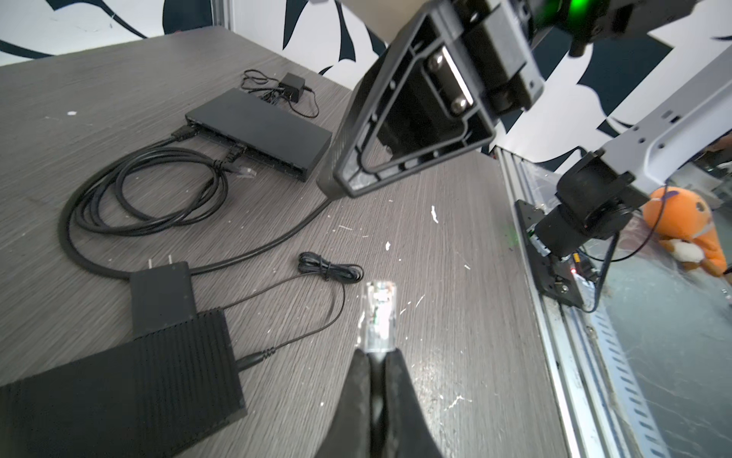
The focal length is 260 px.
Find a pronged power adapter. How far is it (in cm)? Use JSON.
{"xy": [162, 293], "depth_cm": 18.6}
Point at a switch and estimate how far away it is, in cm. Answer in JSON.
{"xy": [261, 134], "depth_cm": 34.0}
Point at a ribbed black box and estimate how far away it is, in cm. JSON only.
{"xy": [118, 388], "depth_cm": 14.8}
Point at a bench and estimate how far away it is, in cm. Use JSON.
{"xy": [456, 316], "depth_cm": 29.1}
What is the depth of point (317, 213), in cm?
31.8
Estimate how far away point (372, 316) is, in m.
0.087
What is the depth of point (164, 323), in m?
0.175
